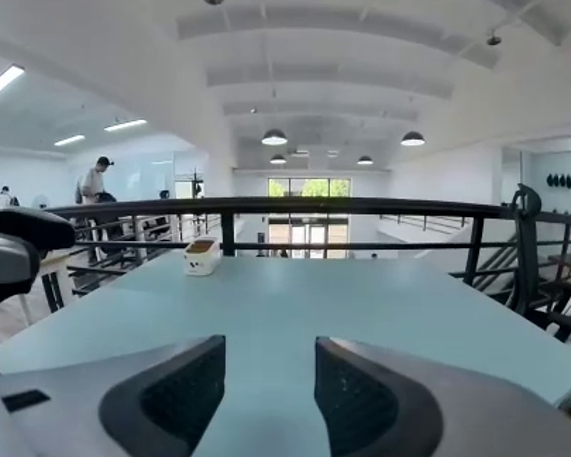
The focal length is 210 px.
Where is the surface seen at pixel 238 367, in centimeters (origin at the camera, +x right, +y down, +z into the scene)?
(-7.3, 22.9, 30.9)

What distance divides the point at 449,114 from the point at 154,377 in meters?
6.338

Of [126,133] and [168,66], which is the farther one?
[126,133]

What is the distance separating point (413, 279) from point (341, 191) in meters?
6.612

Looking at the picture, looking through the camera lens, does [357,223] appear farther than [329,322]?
Yes

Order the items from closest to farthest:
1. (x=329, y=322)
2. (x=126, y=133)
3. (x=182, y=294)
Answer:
(x=329, y=322), (x=182, y=294), (x=126, y=133)

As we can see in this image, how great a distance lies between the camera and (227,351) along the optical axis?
0.343m

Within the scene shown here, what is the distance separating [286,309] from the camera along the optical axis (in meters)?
0.500

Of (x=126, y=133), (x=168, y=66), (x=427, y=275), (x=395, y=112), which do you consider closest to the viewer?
(x=427, y=275)

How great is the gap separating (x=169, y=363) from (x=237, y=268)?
0.711 meters

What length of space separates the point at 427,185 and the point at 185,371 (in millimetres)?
6475

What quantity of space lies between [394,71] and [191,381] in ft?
17.375

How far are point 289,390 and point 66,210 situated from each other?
1.446 m

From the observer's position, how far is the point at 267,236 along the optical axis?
7.217m

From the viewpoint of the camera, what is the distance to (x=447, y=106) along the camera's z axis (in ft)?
13.737

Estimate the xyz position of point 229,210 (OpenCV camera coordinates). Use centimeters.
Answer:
(-25.9, -8.2, 95.5)

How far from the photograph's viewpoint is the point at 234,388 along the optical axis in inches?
10.43

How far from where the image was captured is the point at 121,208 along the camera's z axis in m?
0.900

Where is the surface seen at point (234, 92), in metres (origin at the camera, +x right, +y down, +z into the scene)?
(-1.079, -3.039, 4.179)

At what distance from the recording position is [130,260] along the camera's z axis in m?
2.463

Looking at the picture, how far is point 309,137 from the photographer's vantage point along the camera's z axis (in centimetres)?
587.2

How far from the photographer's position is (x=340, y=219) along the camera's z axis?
753.9 cm

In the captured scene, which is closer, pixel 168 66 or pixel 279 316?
pixel 279 316
